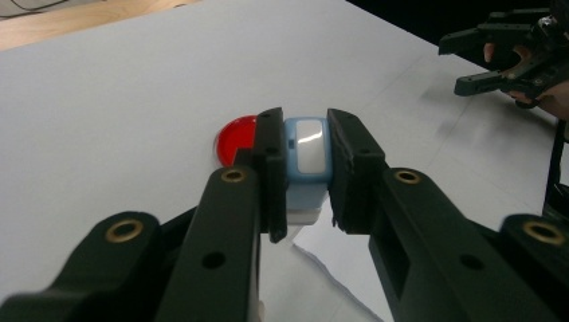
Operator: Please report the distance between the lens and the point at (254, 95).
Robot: About 31.0 centimetres
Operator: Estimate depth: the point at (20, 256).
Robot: About 17.5 centimetres
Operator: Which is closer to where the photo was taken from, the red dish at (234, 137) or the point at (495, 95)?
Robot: The red dish at (234, 137)
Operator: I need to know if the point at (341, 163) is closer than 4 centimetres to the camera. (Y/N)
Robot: N
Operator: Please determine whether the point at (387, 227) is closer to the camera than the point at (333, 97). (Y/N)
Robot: Y
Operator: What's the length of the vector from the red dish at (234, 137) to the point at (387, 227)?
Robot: About 19.0 centimetres
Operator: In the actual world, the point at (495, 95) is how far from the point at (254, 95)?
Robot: About 34.9 centimetres
